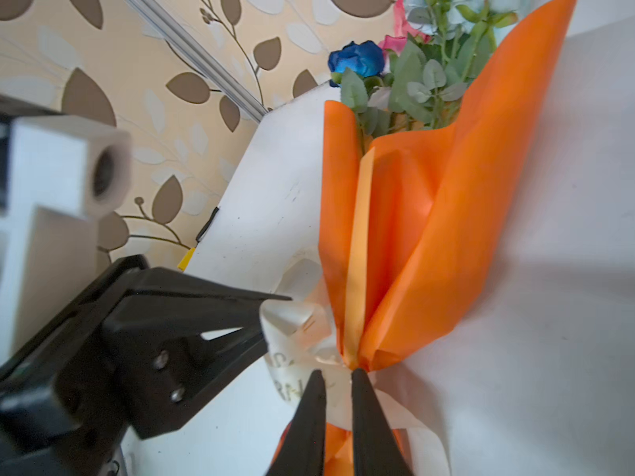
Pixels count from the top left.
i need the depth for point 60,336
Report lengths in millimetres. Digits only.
121
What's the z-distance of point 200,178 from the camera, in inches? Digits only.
28.0
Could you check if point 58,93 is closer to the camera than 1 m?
yes
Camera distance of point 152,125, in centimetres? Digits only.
63.8
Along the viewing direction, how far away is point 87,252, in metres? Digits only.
0.144
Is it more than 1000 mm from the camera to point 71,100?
no
